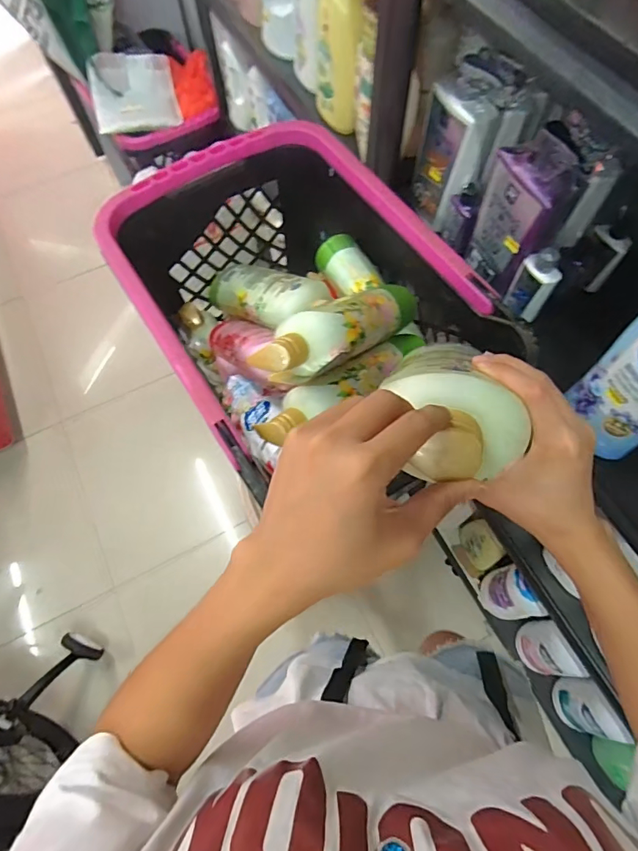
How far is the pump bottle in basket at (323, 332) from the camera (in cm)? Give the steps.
Opposite edges: (257, 370), (411, 293)
True size ≈ 19.7 cm
Apparent size = √((411 - 257)² + (370 - 293)²) = 172 px
Focal length ≈ 460 px
Depth = focal length × true size / apparent size = 460 × 19.7 / 172 = 52.7 cm
